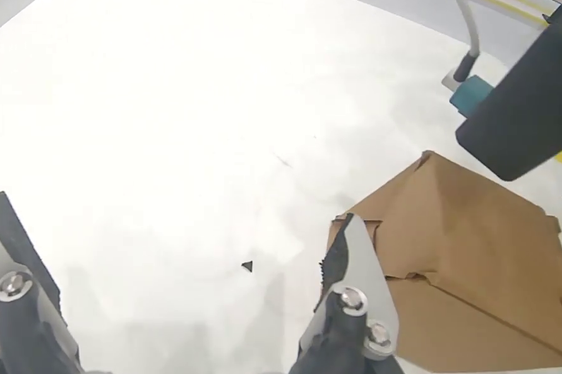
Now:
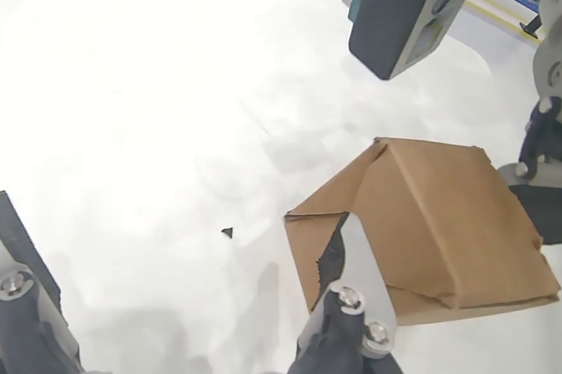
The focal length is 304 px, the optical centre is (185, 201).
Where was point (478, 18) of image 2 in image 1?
[493, 10]
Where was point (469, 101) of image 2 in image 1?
hidden
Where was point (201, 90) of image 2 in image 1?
[224, 118]
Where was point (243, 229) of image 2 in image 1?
[273, 254]
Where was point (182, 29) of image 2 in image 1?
[202, 59]
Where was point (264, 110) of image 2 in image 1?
[286, 133]
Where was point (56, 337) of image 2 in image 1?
on the gripper
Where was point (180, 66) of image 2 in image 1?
[203, 96]
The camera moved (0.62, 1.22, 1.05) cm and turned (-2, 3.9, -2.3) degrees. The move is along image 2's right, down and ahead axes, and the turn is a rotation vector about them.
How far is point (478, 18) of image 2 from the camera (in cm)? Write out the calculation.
Same point in image 1: (493, 10)
Lens distortion: too large to triangulate
Depth by eye ≈ 201.7 cm
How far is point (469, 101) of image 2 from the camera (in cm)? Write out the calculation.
Same point in image 1: hidden, so can't triangulate
Depth by eye ≈ 33.0 cm
